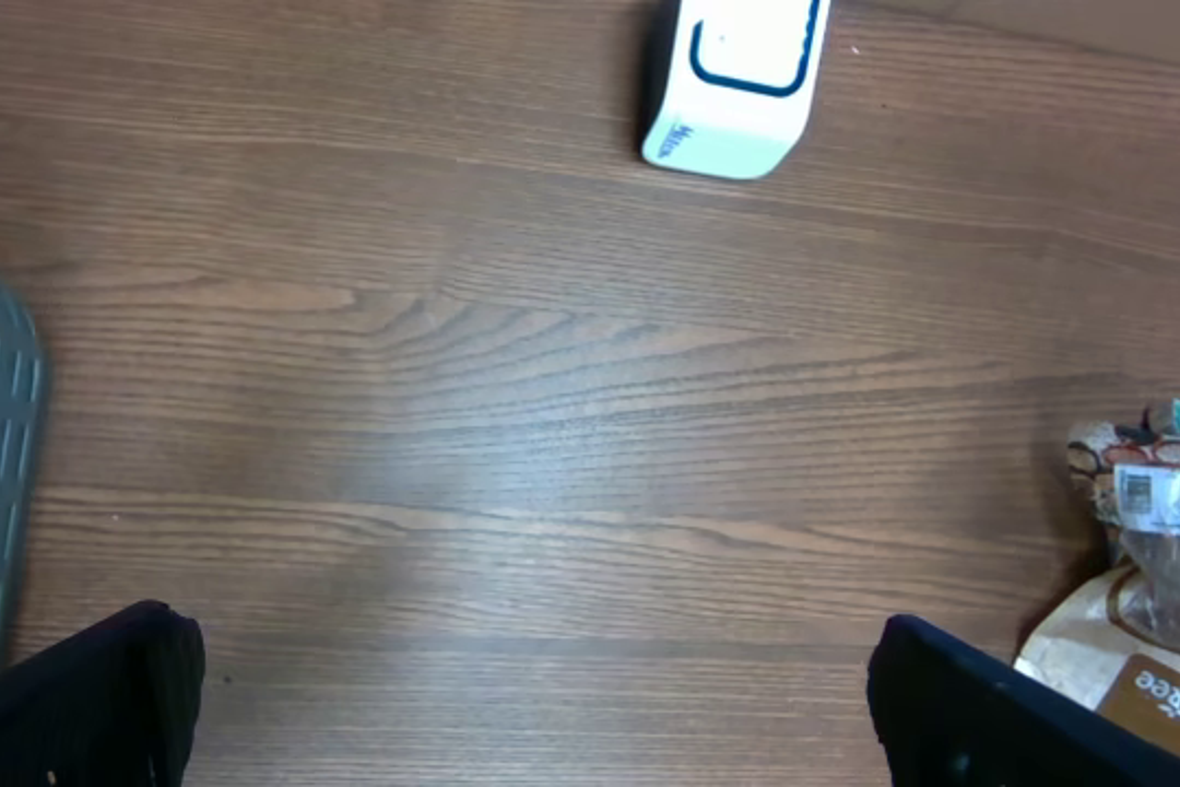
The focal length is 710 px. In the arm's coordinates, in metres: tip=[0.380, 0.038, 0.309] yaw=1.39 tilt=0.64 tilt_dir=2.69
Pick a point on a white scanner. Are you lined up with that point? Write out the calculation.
White scanner: at (735, 47)
Spot straight below the gripper: (414, 543)
Offset right in the image ~ 0.167 m
Offset up in the image ~ 0.283 m
Image right, in the arm's axes = (cos(yaw), sin(yaw)) = (cos(1.39), sin(1.39)) = (0.180, 0.984)
Image up, in the arm's axes = (-sin(yaw), cos(yaw)) = (-0.984, 0.180)
Move = offset right * image right + offset up * image up = 0.167 * (0.180, 0.984) + 0.283 * (-0.984, 0.180) = (-0.248, 0.215) m
Goal = tip + move = (0.380, 0.038) + (-0.248, 0.215) = (0.132, 0.253) m
Distance to move = sqrt((-0.248)**2 + 0.215**2) = 0.328 m
Lined up (within 0.02 m)? 0.328 >= 0.02, so no
